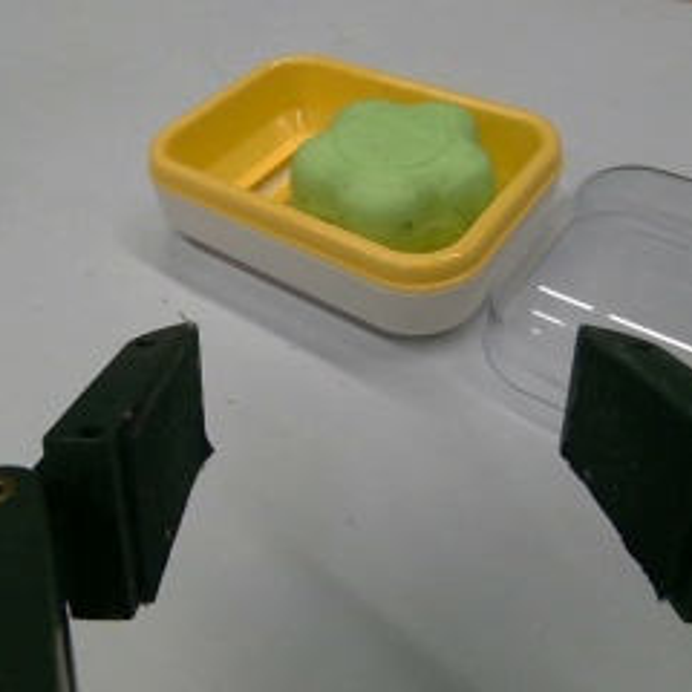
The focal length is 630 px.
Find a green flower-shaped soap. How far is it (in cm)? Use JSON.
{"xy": [393, 174], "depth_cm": 18.5}
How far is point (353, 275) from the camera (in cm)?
18.3
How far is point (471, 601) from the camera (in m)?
0.15
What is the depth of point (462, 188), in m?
0.19
